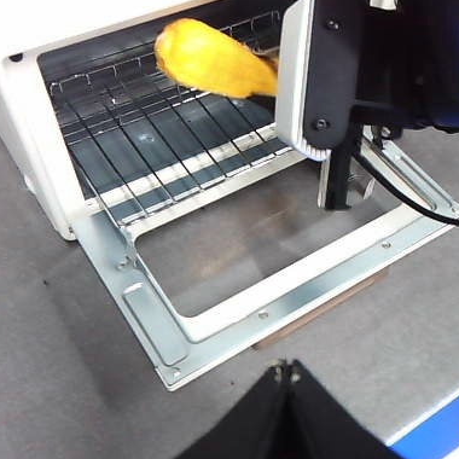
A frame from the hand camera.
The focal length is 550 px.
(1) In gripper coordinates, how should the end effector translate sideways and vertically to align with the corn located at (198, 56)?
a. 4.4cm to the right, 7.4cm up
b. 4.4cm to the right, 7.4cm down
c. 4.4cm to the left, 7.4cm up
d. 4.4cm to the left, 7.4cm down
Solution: c
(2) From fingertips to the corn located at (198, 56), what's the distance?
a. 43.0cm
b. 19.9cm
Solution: b
